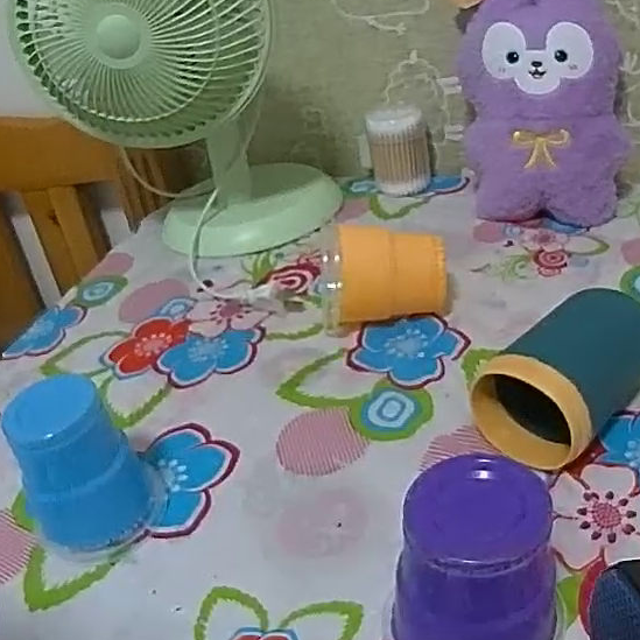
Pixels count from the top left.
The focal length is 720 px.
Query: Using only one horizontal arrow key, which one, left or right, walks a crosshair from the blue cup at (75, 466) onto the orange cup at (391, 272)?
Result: right
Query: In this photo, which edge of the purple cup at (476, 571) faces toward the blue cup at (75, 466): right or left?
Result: left
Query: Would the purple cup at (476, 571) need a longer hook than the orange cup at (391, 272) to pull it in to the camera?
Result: no
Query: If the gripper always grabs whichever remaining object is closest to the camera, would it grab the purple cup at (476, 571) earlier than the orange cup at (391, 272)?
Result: yes
